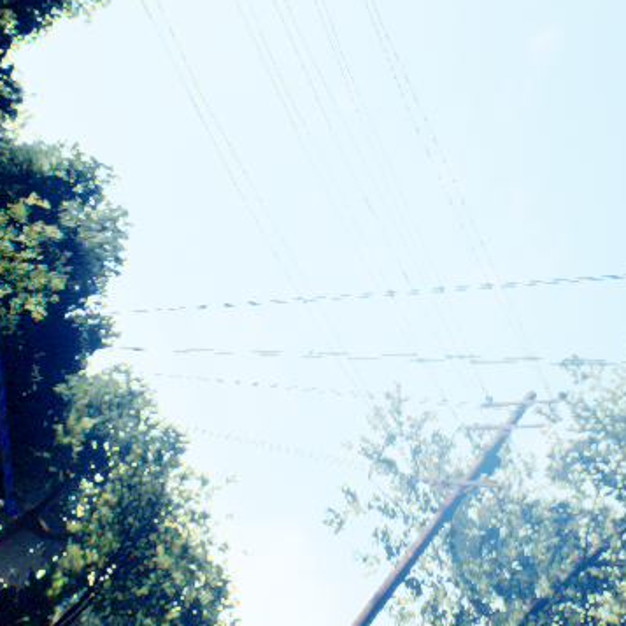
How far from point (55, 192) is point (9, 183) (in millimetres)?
5051

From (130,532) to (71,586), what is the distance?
23014mm

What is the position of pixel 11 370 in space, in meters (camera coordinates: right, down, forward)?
(-27.04, 4.99, 58.81)

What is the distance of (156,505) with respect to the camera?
62573mm

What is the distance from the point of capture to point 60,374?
78.0 m

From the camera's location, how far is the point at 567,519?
13844mm

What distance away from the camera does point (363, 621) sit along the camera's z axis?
874 cm

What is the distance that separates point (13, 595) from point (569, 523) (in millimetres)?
82461

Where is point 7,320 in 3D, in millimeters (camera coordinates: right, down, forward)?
(-29023, 266, 62025)

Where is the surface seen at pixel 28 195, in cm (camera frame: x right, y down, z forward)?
(-3191, -1417, 7169)

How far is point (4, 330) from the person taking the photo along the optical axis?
55375 mm

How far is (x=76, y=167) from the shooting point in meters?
81.9

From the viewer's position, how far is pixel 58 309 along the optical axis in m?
71.9

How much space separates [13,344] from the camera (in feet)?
186

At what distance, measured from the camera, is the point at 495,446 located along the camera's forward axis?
433 inches
